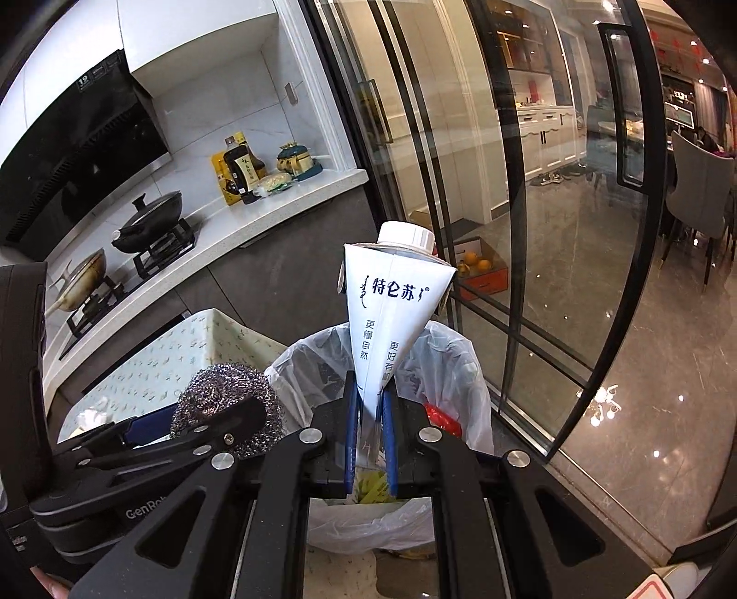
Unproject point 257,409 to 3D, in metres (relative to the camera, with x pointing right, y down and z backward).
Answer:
(-0.060, 0.053, -0.137)

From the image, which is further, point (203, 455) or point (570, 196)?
point (570, 196)

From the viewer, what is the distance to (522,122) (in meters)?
0.327

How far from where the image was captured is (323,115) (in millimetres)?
717

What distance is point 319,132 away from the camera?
815mm

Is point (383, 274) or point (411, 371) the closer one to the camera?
point (383, 274)

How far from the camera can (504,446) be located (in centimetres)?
82.3

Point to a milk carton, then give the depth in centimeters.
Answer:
(394,313), 10.1 centimeters

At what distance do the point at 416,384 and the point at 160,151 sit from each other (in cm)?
124.8

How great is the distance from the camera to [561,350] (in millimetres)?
531

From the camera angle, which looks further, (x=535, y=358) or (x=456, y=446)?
(x=535, y=358)

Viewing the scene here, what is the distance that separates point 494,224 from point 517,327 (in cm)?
26.3

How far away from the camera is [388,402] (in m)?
0.097

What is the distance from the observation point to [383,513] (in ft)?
0.597

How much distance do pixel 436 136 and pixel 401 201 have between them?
1.207 ft

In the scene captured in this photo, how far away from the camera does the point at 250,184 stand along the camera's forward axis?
0.887 m

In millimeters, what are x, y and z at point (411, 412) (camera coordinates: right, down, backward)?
(14, 34, -91)

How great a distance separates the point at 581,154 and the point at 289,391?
512mm
